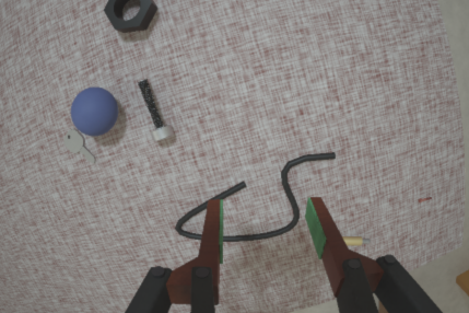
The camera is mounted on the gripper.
Prompt: Teleop check — nudging the hand 300 millimetres forward, would it still be short of the key @ (x=78, y=145)?
Response: no

Prompt: Teleop check — nudging the hand 400 millimetres forward, would it still be short of the nut?
Response: no

Prompt: Teleop check — nudging the hand 49 millimetres forward, would it still be short of the bolt @ (x=151, y=103)?
Response: yes

Prompt: Teleop check — nudging the hand 49 millimetres forward, would it still be short of the ball?
Response: yes

Prompt: Teleop check — nudging the hand 40 millimetres forward, would it still be short of the plug?
Response: yes

Prompt: Teleop check — nudging the hand 60 millimetres forward, would it still be short of the point at (x=127, y=16)?
Response: yes

Prompt: What is the projected distance from the fingertips to the point at (x=457, y=177) along the approach direction? Roughly is fine.
Response: 105 millimetres

